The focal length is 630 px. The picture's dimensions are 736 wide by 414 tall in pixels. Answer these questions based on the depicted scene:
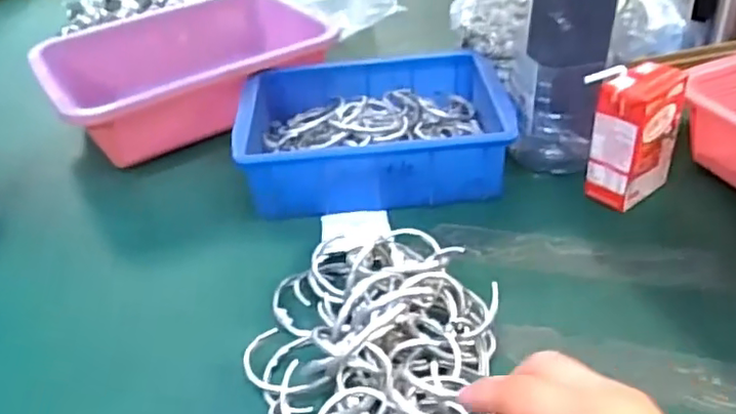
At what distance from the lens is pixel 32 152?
72.4 centimetres

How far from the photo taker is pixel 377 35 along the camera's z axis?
968 millimetres

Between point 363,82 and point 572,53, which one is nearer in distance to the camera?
point 572,53

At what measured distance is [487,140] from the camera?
53.1 centimetres

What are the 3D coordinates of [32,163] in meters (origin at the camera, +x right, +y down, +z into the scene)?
(-0.374, -0.049, 0.700)

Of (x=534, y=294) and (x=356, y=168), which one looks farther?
(x=356, y=168)

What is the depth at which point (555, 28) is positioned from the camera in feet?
1.842

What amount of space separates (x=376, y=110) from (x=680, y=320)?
32.3 centimetres

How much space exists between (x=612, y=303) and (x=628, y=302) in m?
0.011

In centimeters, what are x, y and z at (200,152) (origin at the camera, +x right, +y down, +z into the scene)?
(-18.3, -6.0, 68.5)

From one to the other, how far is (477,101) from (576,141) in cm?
11.7

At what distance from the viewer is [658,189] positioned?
55.4cm

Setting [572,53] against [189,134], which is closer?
[572,53]

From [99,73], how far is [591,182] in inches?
23.55

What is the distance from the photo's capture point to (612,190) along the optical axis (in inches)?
20.81

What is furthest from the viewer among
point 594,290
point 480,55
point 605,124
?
point 480,55

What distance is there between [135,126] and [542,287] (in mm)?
413

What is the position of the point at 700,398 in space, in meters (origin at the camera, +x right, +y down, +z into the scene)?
(0.207, 0.119, 0.391)

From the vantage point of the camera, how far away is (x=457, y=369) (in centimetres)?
38.5

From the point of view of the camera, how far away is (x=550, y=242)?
51.3 cm

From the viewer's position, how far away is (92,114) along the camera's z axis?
1.988 feet

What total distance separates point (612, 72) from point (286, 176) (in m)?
0.278

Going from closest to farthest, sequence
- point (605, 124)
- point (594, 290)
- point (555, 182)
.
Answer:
point (594, 290)
point (605, 124)
point (555, 182)
